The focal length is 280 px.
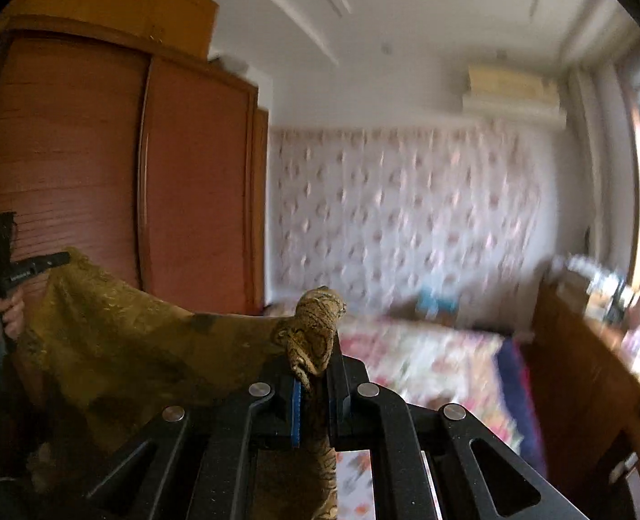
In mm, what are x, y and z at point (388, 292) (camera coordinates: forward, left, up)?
(2276, -567, -264)

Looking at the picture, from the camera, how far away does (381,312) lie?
2.318m

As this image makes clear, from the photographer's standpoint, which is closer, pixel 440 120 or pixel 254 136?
pixel 254 136

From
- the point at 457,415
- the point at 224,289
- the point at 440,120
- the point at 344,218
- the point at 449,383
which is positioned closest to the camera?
the point at 457,415

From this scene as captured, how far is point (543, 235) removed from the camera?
5.524 feet

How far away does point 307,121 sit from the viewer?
7.434 feet

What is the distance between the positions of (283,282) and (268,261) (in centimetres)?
24.7

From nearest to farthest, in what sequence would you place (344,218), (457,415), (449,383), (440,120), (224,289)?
(457,415) < (449,383) < (224,289) < (440,120) < (344,218)

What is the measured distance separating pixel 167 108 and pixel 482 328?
2.486 metres

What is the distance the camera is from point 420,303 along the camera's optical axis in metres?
2.028

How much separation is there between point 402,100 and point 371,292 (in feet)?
5.300

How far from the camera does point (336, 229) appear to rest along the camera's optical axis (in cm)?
235.8

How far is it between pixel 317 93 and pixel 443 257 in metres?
1.767

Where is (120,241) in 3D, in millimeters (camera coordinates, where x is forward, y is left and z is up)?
(871, 752, 72)

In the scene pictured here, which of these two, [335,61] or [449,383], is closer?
[449,383]

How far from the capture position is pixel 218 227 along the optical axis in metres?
1.349

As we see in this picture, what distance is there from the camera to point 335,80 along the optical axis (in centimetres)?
210.9

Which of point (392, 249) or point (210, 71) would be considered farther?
point (392, 249)

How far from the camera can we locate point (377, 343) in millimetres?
1356

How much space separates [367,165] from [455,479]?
2.285 meters

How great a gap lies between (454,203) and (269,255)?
1.714 meters

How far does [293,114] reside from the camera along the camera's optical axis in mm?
2301

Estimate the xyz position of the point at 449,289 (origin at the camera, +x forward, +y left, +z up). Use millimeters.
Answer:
(2066, -1032, -234)
